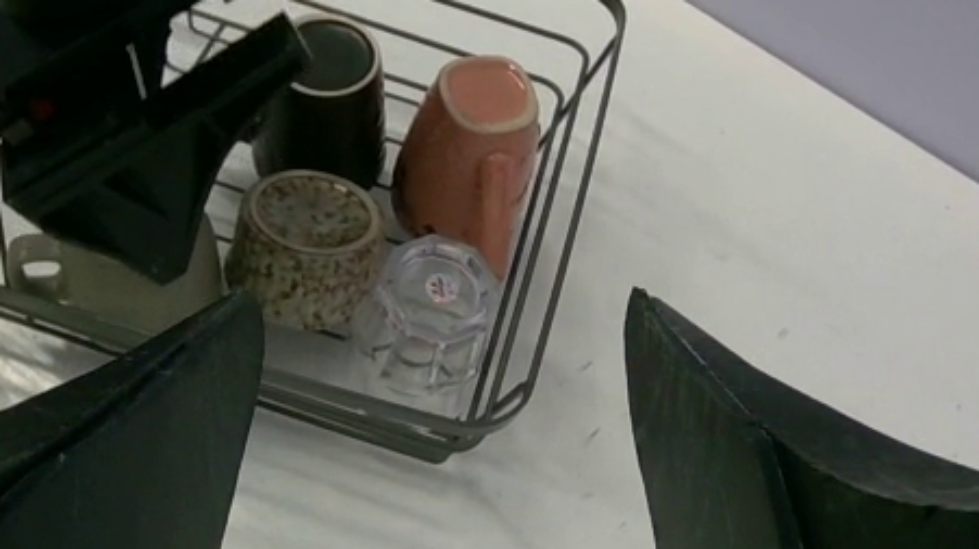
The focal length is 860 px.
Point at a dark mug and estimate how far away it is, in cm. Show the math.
Pixel: (328, 92)
Endpoints: (316, 169), (332, 18)
Span in the image = √((332 − 316)² + (169 − 18)²) = 152 px
True span ≈ 7.1 cm
Depth = focal length × true span ÷ span in the image = 860 × 7.1 ÷ 152 = 40.2 cm
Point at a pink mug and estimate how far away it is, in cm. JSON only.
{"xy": [474, 157], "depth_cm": 37.8}
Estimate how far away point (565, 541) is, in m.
0.39
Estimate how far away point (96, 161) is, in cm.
26.6
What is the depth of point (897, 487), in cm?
6.8
